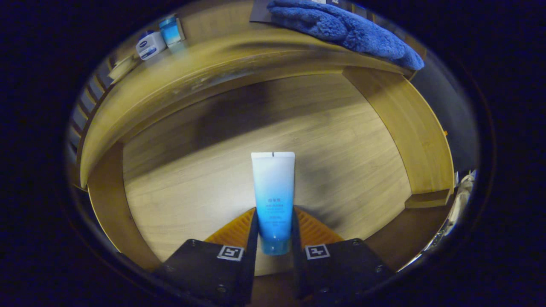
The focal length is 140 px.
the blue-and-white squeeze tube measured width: 35 millimetres
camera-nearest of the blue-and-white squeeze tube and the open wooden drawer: The blue-and-white squeeze tube
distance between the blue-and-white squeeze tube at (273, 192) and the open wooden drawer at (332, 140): 118 millimetres
